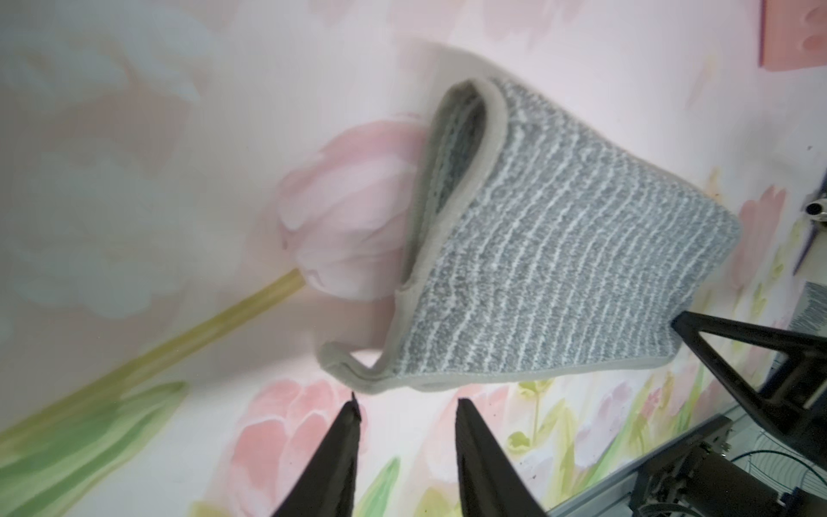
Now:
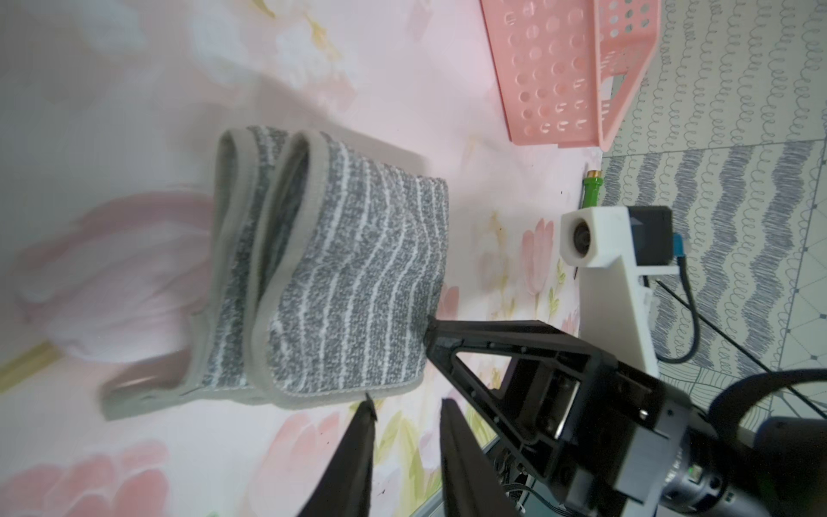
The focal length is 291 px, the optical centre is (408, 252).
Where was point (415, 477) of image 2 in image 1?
[565, 471]
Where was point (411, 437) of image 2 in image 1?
[569, 428]
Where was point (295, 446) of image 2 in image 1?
hidden
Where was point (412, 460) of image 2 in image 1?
[566, 453]
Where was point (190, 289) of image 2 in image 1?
[402, 232]
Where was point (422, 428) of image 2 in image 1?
[581, 422]
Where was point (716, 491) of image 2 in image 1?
out of view
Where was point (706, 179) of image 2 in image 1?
out of view
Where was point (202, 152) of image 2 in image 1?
[427, 75]
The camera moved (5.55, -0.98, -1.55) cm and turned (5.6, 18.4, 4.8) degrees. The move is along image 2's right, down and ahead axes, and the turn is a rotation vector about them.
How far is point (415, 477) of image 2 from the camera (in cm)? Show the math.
Same point in image 1: (565, 471)
Lens distortion: small, but non-square pixels can throw off triangulation
Estimated depth ≈ 25.8 cm
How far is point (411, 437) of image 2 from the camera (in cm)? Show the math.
Same point in image 1: (569, 428)
Lens distortion: small, but non-square pixels can throw off triangulation
Estimated depth ≈ 24.6 cm
